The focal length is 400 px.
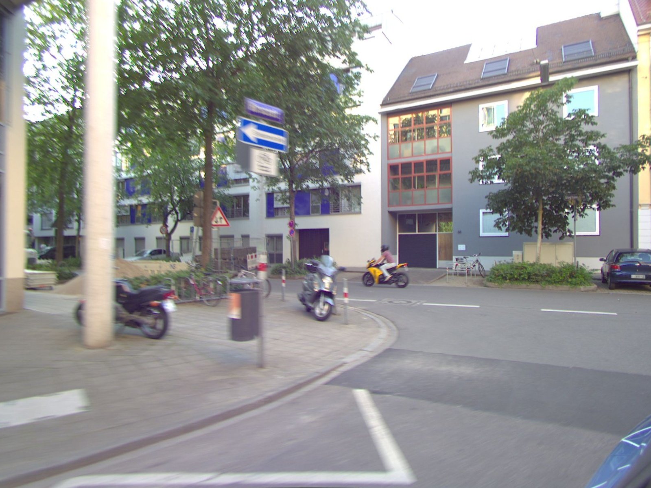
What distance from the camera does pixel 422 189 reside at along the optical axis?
25.1 meters

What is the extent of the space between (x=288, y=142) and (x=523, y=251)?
56.6 feet

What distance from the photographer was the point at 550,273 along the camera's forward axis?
16.3 metres

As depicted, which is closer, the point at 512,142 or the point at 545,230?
the point at 512,142

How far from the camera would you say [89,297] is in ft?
19.2

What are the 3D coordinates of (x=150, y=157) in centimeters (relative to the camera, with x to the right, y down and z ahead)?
(-1144, -546, 2587)

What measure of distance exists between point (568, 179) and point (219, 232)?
25177mm

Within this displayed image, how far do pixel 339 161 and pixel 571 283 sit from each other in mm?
12181

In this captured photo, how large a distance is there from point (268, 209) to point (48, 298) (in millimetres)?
20911

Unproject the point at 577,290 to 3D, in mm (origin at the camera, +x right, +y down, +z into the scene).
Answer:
(8953, 1586, 14719)

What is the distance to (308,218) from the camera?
1139 inches

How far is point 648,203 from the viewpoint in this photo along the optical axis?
19.8 m

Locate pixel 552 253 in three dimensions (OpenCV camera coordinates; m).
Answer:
(10.34, 0.42, 18.86)

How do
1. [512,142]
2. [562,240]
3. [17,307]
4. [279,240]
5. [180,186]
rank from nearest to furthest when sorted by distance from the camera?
[17,307], [512,142], [562,240], [180,186], [279,240]

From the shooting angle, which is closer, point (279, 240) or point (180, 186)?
point (180, 186)

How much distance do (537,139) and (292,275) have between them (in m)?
13.0

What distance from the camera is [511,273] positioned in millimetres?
16628

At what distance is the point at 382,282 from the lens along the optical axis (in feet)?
59.0

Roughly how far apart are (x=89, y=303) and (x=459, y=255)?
18.7 m

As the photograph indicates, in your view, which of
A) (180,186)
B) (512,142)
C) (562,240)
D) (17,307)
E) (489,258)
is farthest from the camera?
(180,186)

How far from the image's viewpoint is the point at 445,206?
2501 centimetres

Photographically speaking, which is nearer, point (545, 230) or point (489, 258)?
point (545, 230)

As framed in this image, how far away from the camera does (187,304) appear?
34.0 feet
